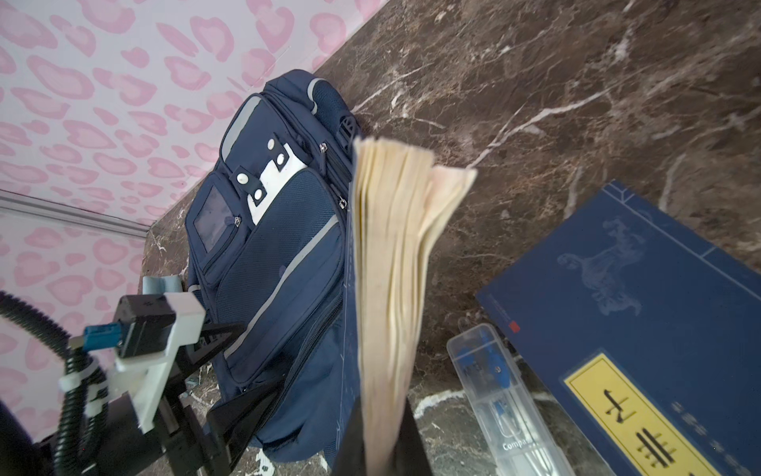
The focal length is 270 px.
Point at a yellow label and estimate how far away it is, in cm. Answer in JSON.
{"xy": [659, 452], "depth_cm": 14.9}
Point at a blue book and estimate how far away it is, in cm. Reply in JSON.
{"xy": [624, 308], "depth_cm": 17.6}
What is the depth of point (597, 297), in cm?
18.4
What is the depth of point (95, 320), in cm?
68.0
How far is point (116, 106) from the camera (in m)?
0.50
